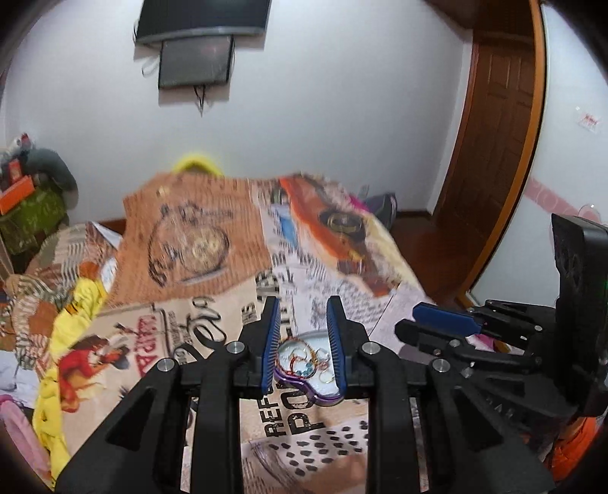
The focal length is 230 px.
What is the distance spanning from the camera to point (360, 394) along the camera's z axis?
0.222 feet

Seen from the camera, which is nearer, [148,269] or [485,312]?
[485,312]

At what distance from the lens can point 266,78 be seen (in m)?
1.070

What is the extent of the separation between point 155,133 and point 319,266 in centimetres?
123.8

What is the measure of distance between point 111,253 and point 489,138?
96.47 inches

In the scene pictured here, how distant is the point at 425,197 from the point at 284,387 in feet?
7.439

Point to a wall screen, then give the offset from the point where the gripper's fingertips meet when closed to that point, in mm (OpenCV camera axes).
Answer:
[198, 57], offset (-551, -1000, 686)

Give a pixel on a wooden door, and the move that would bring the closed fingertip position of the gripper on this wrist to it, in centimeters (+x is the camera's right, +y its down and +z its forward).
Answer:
[490, 133], offset (148.4, -92.5, 113.2)

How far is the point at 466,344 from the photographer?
0.109 m

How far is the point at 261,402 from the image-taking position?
8.76 inches

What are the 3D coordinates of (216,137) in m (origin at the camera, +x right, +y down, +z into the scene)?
(-0.517, -0.627, 1.191)

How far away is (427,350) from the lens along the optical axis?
0.409 ft

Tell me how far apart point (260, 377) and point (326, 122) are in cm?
153.5

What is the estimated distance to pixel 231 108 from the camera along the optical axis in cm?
111.7

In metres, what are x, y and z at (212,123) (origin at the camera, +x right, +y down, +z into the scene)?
(-0.528, -0.694, 1.135)

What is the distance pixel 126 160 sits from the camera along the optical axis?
1038mm

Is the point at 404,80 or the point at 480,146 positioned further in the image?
the point at 480,146

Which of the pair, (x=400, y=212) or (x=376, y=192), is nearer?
(x=376, y=192)

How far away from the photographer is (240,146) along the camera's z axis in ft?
4.188
